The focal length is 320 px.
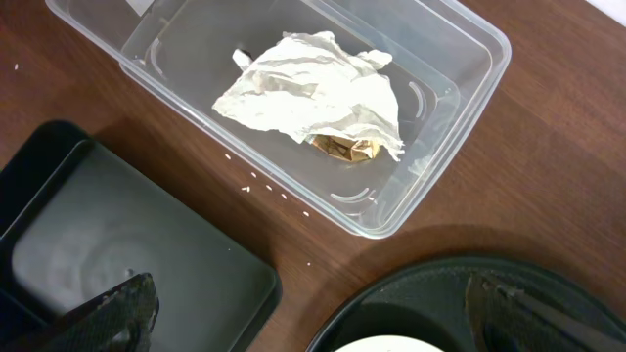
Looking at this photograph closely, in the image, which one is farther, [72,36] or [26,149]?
[72,36]

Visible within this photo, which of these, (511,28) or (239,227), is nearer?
(239,227)

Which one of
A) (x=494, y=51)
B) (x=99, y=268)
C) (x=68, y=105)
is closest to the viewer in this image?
(x=494, y=51)

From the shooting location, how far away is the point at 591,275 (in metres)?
0.320

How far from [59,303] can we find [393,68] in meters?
0.414

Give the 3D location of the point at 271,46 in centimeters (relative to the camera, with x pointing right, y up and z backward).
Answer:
(-4.7, 14.2, -34.6)

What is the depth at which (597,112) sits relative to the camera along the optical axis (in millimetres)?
343

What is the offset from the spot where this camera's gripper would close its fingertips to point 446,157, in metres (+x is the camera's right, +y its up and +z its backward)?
(0.095, 0.047, -0.130)

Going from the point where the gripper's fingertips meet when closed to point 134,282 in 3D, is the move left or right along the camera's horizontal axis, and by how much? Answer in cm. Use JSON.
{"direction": "left", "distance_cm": 4.8}

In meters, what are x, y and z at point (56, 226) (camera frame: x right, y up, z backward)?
(-0.260, -0.050, -0.316)

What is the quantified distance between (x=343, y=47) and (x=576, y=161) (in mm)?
278

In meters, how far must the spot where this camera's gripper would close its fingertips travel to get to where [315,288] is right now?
0.233

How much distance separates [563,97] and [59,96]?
0.548 m

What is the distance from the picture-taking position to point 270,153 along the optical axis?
1.078 feet

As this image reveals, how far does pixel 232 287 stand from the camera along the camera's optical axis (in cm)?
31.2

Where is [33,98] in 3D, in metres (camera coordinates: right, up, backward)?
(-0.301, 0.084, -0.337)

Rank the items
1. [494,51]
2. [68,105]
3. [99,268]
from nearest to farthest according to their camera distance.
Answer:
[494,51]
[99,268]
[68,105]

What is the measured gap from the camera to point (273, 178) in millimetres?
326

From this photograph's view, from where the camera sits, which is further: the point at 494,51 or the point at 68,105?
the point at 68,105

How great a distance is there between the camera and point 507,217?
327 mm

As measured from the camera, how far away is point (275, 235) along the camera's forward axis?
321mm

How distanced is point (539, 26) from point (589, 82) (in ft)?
0.270

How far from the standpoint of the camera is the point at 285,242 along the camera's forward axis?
32.0cm

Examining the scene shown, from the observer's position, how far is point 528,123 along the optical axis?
0.340m

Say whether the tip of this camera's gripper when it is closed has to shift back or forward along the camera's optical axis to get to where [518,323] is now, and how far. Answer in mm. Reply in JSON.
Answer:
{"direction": "back", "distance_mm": 23}

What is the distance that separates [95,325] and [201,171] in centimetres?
27.0

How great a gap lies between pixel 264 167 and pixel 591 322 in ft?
1.155
